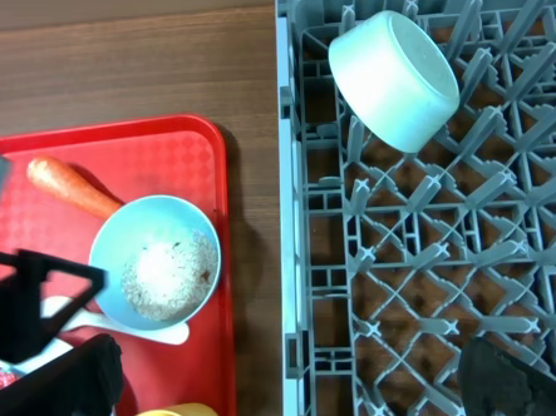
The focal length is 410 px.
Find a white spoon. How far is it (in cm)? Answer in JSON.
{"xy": [171, 336], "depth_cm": 37.5}
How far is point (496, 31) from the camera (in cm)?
41.3
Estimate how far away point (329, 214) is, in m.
0.385
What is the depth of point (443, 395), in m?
0.325
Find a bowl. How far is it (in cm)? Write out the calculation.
Pixel: (155, 212)
Edges: (145, 197), (167, 326)
Size in the image = sqrt((167 - 145)^2 + (326 - 197)^2) = 131 px
Real size: about 11.8 cm
Distance = focal length * real size / size in the image = 410 * 11.8 / 131 = 36.9 cm
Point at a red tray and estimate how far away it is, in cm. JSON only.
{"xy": [146, 157], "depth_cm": 43.1}
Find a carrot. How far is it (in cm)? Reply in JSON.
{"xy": [57, 179], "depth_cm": 39.9}
